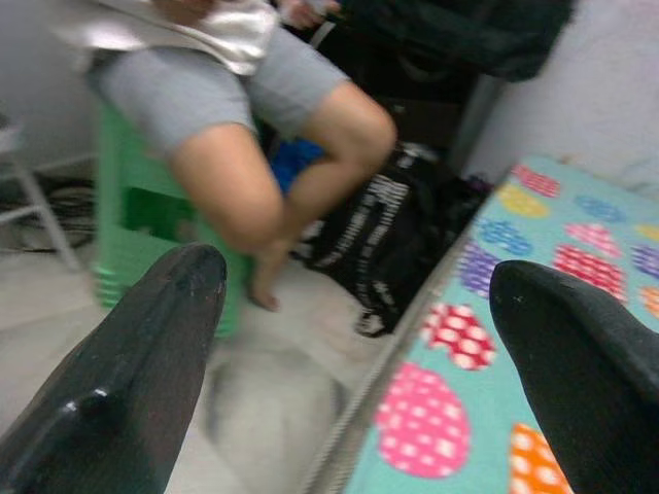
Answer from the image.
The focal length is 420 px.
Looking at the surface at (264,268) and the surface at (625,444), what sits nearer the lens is the surface at (625,444).
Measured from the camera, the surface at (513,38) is 91 cm away.
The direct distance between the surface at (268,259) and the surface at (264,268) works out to 3 cm.
